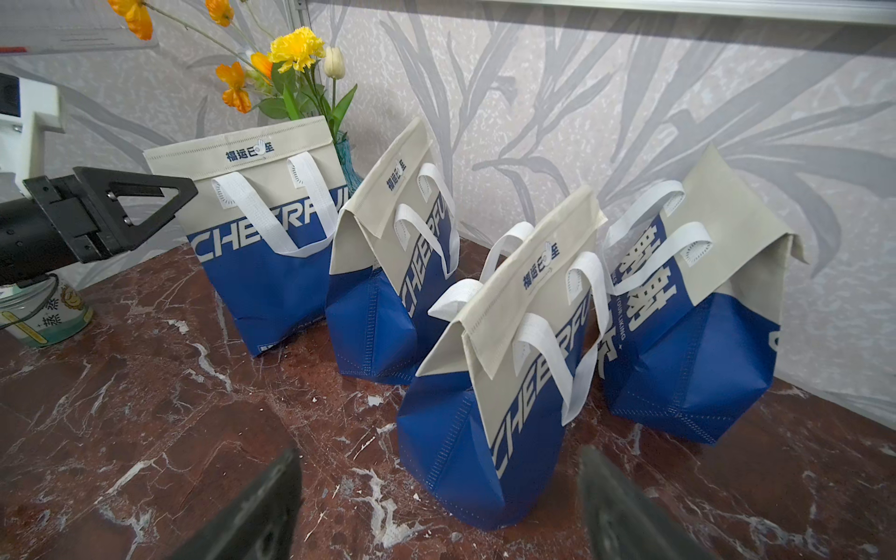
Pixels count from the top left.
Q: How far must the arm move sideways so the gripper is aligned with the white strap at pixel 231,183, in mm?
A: left: 229 mm
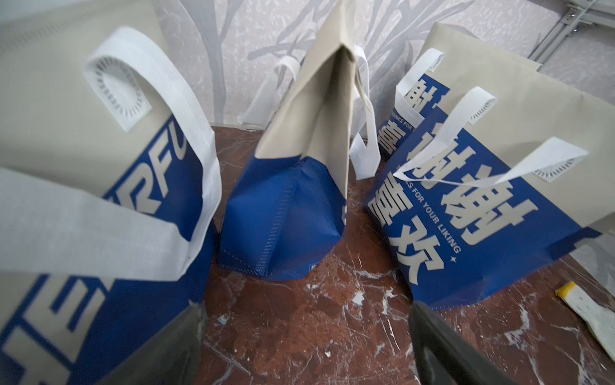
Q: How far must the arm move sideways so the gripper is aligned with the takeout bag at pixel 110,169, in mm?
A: left: 87 mm
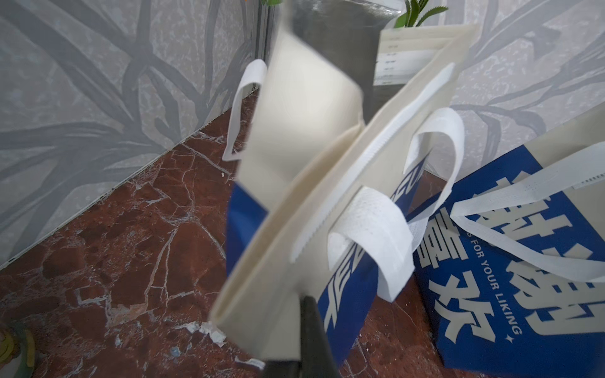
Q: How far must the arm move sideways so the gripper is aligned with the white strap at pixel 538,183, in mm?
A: right: 238 mm
